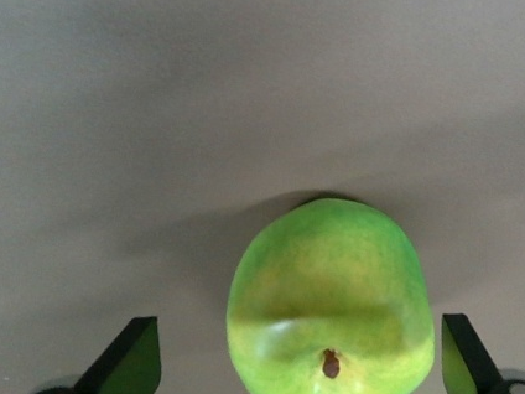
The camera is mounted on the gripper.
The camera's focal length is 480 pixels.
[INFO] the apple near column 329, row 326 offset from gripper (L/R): 1.0 centimetres to the right
